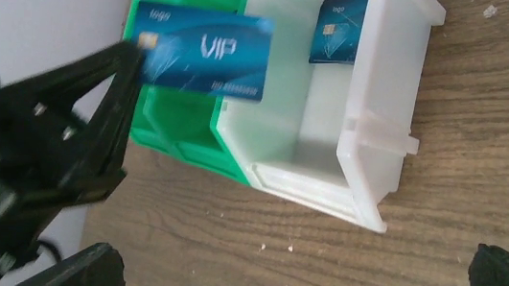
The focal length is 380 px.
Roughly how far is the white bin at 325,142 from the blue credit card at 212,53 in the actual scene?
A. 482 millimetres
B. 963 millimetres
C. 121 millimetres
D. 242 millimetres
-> C. 121 millimetres
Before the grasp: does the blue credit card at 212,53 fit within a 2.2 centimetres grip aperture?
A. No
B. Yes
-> A. No
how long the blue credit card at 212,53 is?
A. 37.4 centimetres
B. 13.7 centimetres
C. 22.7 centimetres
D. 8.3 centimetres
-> D. 8.3 centimetres
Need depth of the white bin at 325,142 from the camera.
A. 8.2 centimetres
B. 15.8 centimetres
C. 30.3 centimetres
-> C. 30.3 centimetres
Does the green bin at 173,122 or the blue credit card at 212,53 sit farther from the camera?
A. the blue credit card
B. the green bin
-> B. the green bin
